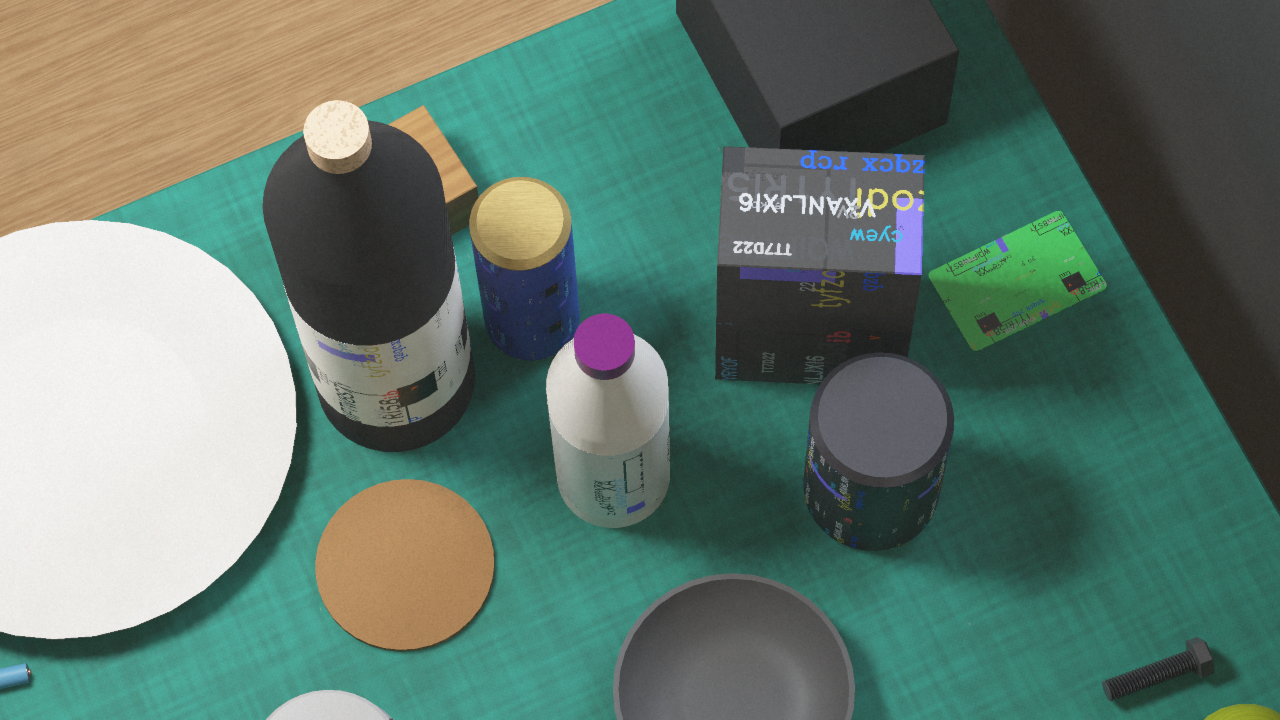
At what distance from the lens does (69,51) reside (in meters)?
2.837

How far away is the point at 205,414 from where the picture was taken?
1718mm

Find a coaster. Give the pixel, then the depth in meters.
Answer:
[405, 565], 1.684 meters

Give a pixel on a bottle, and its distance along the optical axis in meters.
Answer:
[609, 423], 1.561 meters

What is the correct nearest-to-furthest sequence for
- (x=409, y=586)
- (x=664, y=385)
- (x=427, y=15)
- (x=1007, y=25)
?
(x=664, y=385)
(x=409, y=586)
(x=1007, y=25)
(x=427, y=15)

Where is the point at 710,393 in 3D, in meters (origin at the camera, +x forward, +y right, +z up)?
(1.722, 0.039, -0.018)

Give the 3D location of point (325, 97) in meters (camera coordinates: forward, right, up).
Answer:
(2.815, -0.283, 0.236)

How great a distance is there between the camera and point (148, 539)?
1690 mm

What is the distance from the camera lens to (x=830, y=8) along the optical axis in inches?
67.23

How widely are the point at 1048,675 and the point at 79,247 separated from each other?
1.913 ft

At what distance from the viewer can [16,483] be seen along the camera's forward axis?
1.705 metres

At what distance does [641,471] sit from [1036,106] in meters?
0.343

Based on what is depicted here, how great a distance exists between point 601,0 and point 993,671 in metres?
1.304

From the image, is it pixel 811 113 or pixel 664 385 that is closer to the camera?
pixel 664 385

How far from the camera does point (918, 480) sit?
1592 millimetres

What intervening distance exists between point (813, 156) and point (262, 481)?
0.349m

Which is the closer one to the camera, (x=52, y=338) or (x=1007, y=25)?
(x=52, y=338)

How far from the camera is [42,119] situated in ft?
9.223

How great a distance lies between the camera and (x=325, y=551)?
168.7 centimetres
